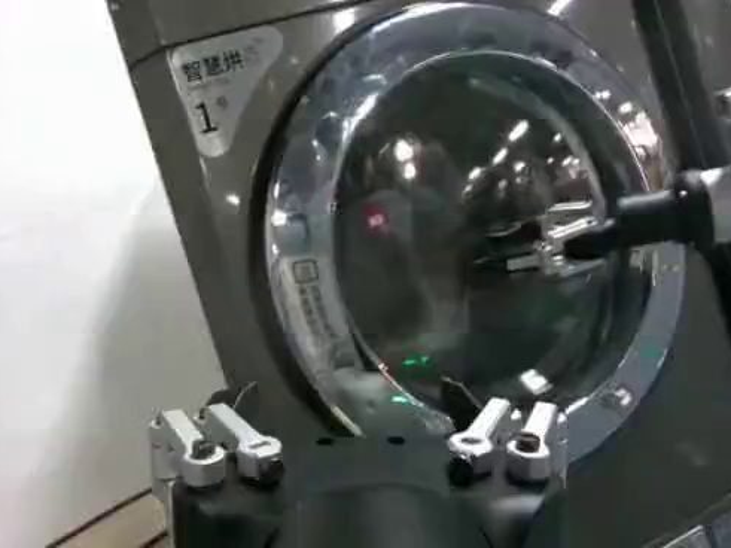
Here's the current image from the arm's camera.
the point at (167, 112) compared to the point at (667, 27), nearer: point at (167, 112)
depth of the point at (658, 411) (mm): 675
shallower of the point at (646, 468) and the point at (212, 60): point at (212, 60)
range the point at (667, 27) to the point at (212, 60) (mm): 653
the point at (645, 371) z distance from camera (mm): 553
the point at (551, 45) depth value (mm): 585
